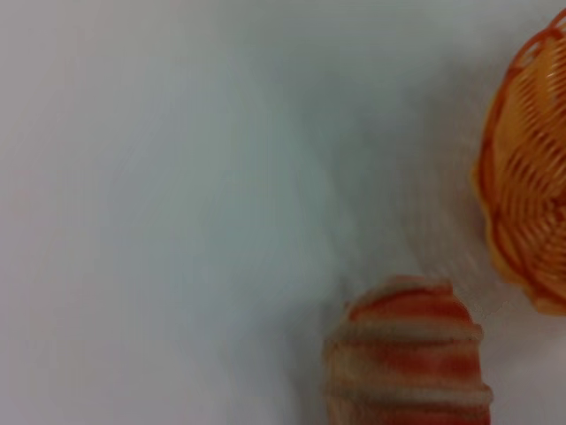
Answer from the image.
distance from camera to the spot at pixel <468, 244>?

~250 mm

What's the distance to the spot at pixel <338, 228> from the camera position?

~241 mm

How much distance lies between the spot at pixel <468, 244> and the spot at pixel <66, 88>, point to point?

~194 mm

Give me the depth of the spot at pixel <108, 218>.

~225 mm

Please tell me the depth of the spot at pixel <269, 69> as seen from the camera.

~262 mm

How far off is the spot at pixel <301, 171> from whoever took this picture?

~247 mm

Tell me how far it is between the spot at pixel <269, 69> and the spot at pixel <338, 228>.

~86 mm

